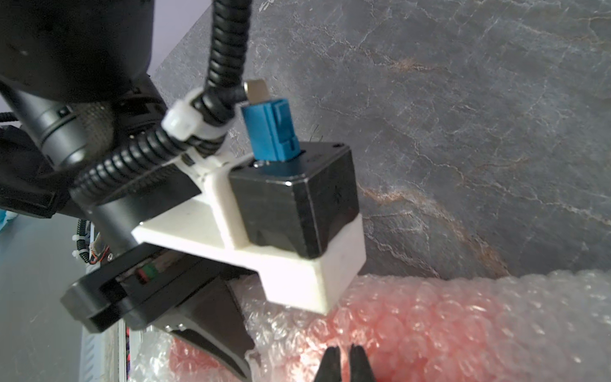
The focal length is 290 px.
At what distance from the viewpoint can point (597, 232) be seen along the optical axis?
13.0 cm

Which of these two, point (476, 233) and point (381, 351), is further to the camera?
point (476, 233)

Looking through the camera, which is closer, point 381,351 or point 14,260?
point 381,351

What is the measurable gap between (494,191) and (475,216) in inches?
0.73

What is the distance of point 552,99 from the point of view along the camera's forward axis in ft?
0.535

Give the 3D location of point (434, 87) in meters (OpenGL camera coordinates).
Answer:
(0.102, 0.075, -0.215)

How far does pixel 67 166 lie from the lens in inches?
4.81

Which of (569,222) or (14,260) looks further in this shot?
(14,260)

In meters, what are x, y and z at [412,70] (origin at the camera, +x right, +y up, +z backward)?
(0.090, 0.093, -0.233)

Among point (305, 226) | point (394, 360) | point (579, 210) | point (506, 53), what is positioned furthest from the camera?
point (506, 53)

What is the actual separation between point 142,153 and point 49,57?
34 mm

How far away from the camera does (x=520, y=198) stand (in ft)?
0.511

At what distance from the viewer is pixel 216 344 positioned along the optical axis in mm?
143

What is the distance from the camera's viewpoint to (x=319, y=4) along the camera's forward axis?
0.339 m

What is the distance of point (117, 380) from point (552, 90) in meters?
0.459

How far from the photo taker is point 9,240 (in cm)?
68.3

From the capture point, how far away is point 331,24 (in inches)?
12.35

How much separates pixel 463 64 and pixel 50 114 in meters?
0.240

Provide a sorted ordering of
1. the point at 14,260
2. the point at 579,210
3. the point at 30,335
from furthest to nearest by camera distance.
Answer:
1. the point at 14,260
2. the point at 30,335
3. the point at 579,210

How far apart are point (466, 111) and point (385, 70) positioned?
0.084 m

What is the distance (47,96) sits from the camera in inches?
4.24

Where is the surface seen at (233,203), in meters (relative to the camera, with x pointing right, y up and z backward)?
(-0.022, -0.004, -0.094)

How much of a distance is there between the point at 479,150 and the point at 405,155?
0.050 metres
